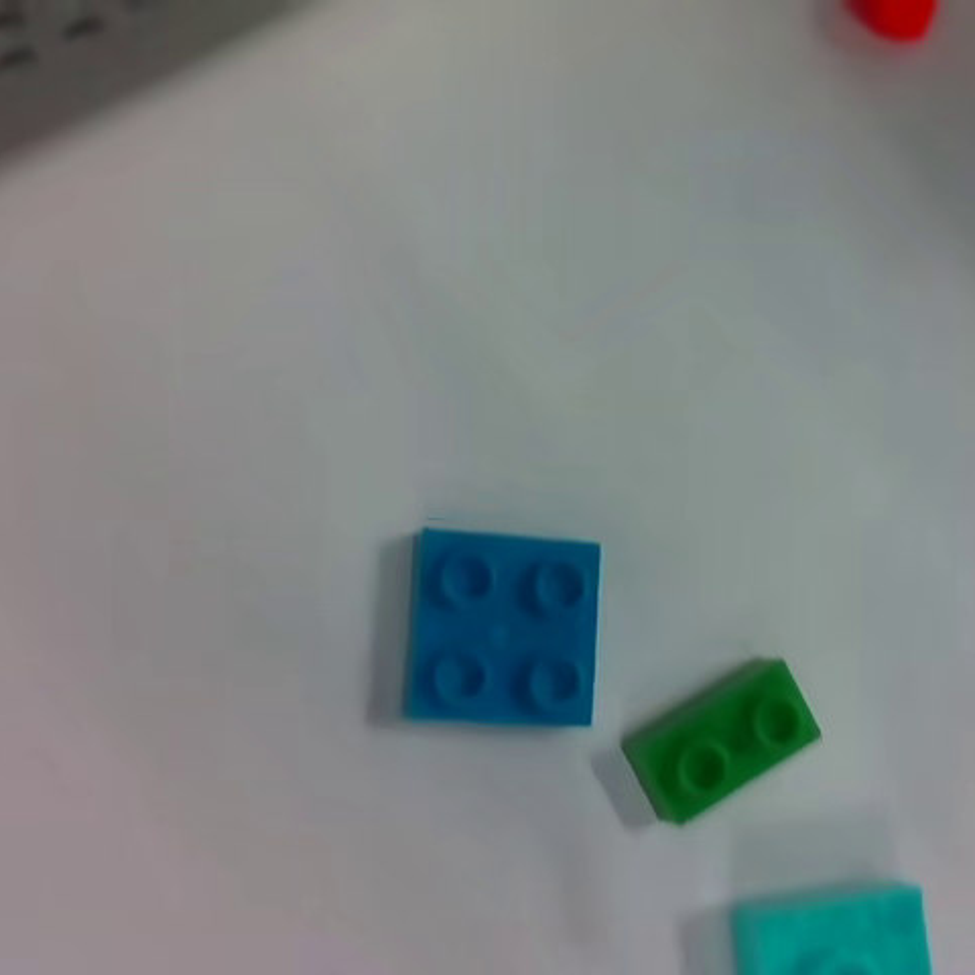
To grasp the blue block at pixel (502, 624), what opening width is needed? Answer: 3.2 centimetres
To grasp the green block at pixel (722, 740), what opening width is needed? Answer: 1.7 centimetres
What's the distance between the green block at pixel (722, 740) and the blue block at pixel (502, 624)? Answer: 4.3 centimetres
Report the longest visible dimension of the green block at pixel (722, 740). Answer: 3.2 centimetres
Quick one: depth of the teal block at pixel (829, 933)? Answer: 21.8 centimetres
